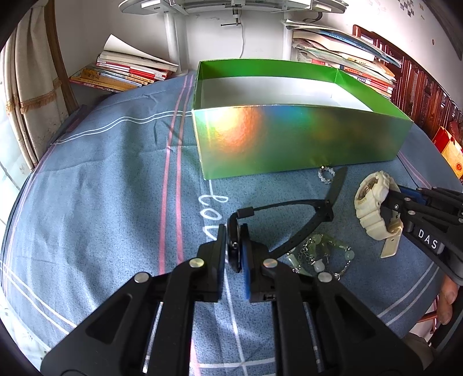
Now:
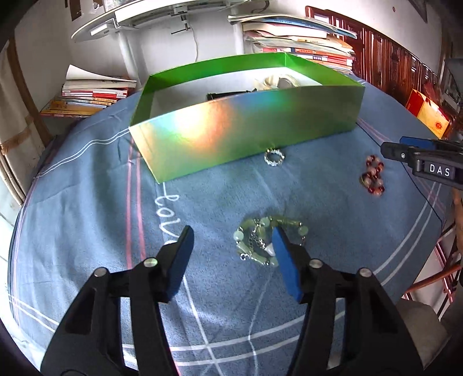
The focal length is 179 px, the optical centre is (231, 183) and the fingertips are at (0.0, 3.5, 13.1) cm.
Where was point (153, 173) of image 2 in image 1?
[202, 167]
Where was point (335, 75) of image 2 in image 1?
[384, 103]
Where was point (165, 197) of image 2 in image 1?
[211, 196]
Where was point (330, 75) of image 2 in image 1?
[379, 102]
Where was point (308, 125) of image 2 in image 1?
[357, 148]
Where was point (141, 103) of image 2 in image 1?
[197, 89]
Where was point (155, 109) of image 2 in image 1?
[203, 98]
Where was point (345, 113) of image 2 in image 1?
[389, 144]
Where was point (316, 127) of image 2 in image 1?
[363, 152]
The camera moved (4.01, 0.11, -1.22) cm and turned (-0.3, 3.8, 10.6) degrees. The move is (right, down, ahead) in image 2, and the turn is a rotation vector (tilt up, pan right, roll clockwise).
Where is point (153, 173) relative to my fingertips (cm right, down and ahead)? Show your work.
Match in image 1: (202, 167)
Lens distortion: too large to triangulate
Depth by eye ~ 16.6 cm
Right of the camera ~ -7.8 cm
Down from the camera ~ -1.0 cm
Offset = (right, down, depth) - fingertips = (-7.8, -1.0, 16.6) - (0.0, 3.5, 13.1) = (-7.8, -4.5, 3.5) cm
Would closing now pinch that exact spot? no
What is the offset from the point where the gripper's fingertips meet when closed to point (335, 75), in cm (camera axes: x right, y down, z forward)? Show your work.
Match in image 1: (384, 103)
Lens distortion: too large to triangulate
Depth by eye ~ 19.6 cm
Right of the camera ~ 15.7 cm
Down from the camera ~ -16.3 cm
Offset = (right, down, depth) - fingertips = (15.7, -16.3, 19.6) - (0.0, 3.5, 13.1) = (15.7, -19.8, 6.5) cm
Would closing now pinch that exact spot? no
